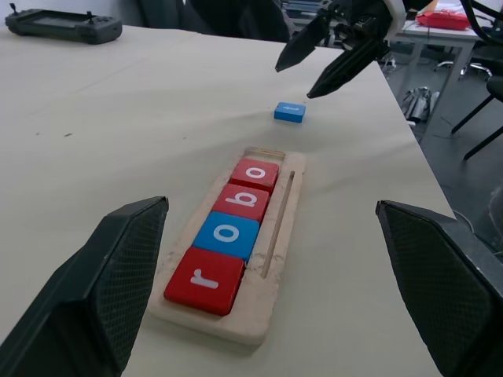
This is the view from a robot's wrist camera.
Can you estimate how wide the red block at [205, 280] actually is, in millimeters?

35

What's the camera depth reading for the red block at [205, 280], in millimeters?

162

